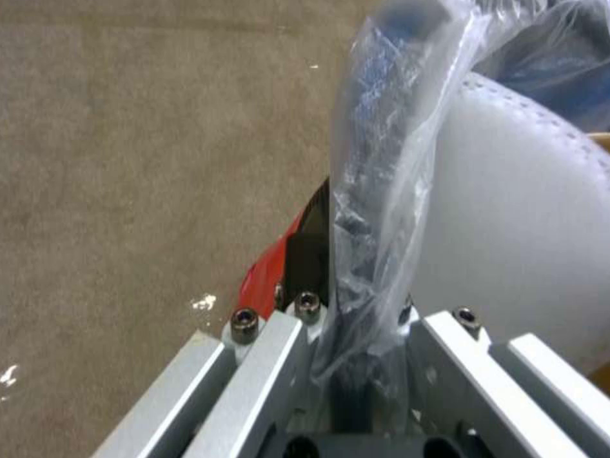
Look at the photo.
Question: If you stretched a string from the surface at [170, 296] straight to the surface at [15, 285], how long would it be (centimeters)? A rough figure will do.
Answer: Roughly 22 centimeters.

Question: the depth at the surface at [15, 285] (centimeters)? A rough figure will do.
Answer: Roughly 46 centimeters.

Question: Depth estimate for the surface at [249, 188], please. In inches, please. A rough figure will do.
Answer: Roughly 27 inches.

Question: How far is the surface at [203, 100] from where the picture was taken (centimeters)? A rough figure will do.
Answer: Roughly 75 centimeters.

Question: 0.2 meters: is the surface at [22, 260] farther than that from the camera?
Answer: Yes.

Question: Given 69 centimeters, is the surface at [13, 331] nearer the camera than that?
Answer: Yes.

